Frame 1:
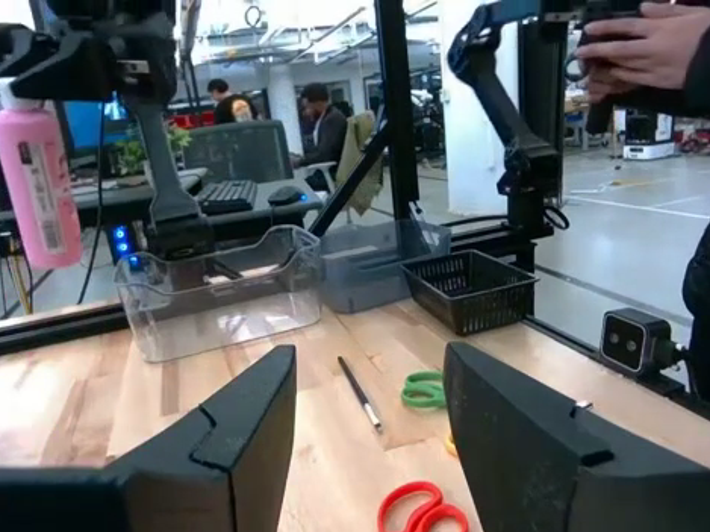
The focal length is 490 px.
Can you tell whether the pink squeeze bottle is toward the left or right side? left
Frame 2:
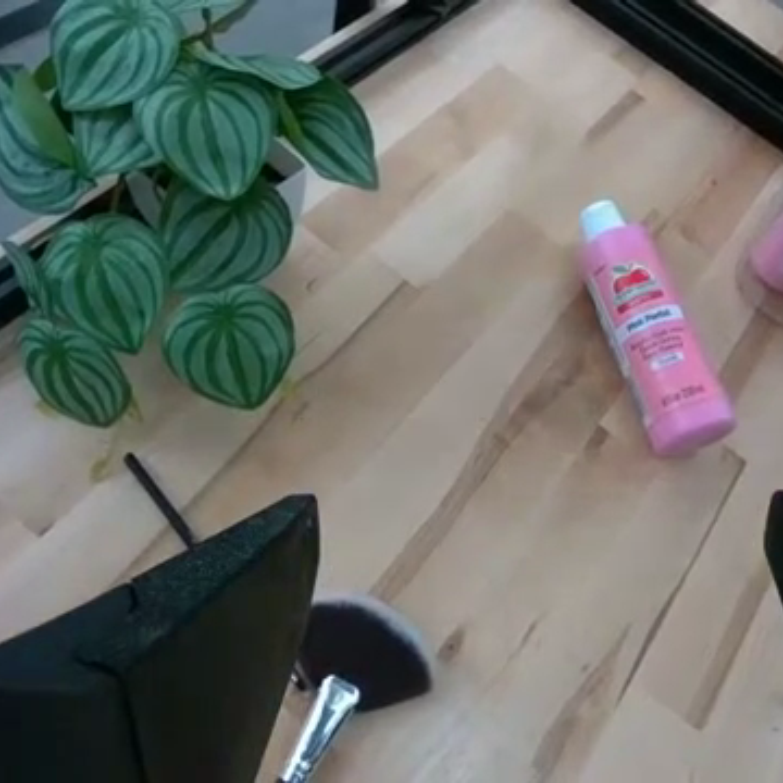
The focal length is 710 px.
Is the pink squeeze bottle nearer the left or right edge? right
